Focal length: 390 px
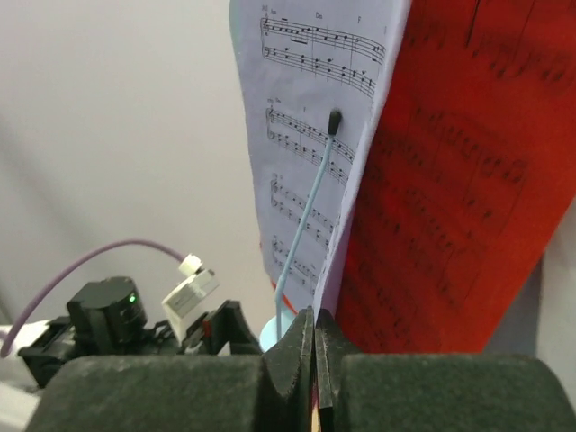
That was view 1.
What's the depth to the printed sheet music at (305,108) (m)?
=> 0.223 m
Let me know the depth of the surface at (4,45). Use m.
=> 0.580 m
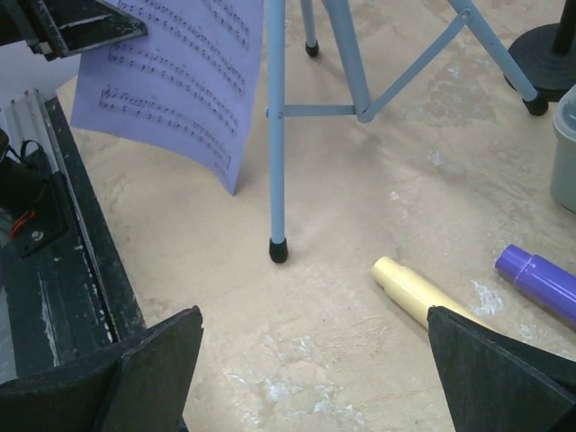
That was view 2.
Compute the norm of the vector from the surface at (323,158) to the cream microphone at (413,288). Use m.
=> 0.201 m
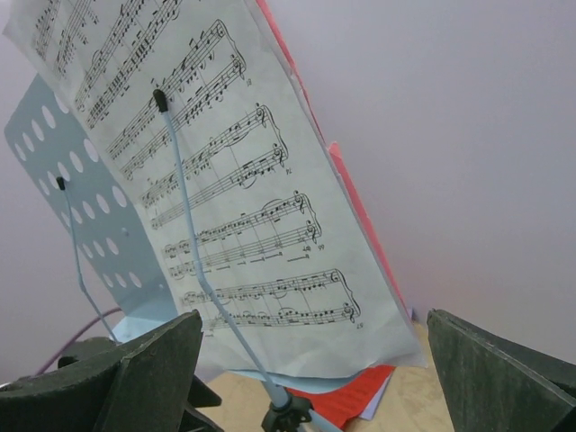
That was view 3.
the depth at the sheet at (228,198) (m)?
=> 0.237 m
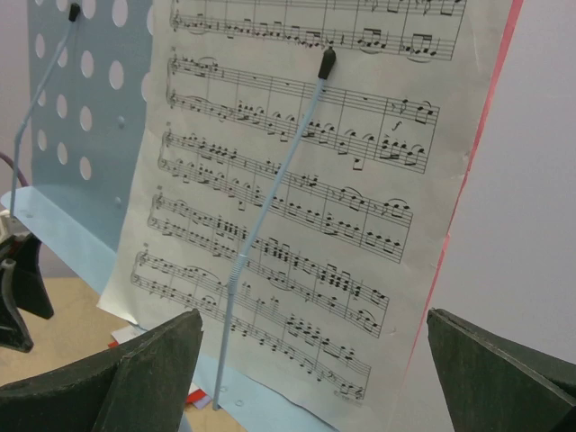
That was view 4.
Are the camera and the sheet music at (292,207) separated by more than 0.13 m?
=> Yes
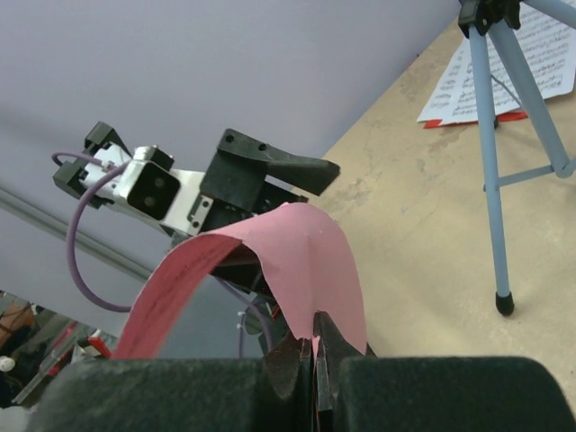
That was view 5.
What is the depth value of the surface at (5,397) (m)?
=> 1.610 m
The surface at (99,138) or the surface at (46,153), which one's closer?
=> The surface at (99,138)
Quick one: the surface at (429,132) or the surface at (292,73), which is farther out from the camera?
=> The surface at (292,73)
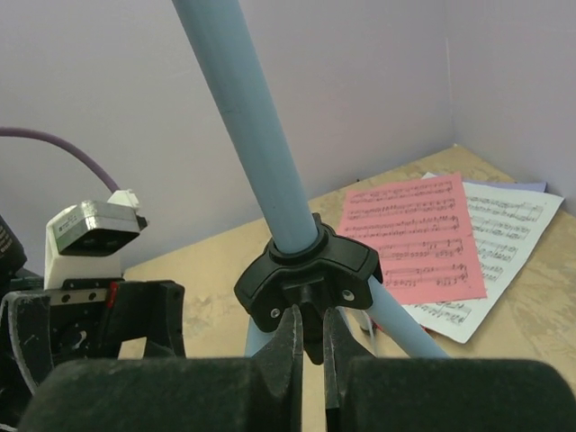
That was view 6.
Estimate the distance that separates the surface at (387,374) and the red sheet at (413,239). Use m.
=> 0.562 m
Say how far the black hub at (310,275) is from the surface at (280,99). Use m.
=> 0.576 m
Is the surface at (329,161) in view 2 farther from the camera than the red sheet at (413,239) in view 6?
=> No
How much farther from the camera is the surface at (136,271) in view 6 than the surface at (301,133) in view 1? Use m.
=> 0.526 m
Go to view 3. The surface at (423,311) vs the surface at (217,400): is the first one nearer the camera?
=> No
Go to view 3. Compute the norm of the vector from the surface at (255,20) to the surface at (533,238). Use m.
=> 0.483 m
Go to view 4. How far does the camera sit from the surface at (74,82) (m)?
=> 0.335 m
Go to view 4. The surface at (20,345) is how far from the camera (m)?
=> 0.505 m
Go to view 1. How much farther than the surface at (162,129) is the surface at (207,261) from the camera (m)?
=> 0.123 m
